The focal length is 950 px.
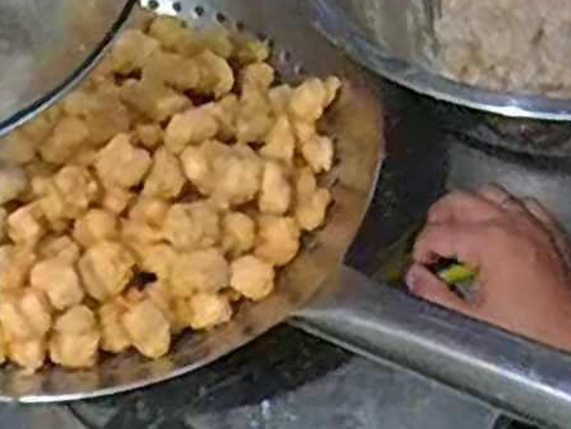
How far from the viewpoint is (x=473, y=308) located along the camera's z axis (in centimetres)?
50.7

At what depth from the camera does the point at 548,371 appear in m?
0.343

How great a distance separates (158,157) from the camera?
0.484 meters

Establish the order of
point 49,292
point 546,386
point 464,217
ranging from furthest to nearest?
point 464,217 → point 49,292 → point 546,386

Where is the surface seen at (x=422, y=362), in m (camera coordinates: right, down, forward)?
(0.056, 0.060, 0.384)

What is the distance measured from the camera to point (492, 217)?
20.09 inches

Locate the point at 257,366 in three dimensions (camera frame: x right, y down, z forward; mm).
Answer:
(-15, 85, 542)

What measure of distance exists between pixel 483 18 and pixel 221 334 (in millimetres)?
277

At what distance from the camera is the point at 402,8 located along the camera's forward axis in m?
0.653

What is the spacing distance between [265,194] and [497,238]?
12.3 centimetres

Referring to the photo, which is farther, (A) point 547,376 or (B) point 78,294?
(B) point 78,294

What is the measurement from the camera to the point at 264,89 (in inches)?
21.41

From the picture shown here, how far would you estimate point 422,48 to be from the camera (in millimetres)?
641

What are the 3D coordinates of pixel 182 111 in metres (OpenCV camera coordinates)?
(-0.052, -0.052, 0.497)

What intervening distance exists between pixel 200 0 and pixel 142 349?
228 mm

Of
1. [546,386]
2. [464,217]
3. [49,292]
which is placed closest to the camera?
[546,386]

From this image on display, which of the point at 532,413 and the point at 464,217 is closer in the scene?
the point at 532,413

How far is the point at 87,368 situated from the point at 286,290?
10.2 cm

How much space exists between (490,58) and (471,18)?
1.29 inches

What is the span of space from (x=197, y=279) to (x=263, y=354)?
94 millimetres

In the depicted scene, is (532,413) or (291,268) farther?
(291,268)

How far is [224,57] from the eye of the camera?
21.37 inches

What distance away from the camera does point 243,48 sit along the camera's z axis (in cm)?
55.3
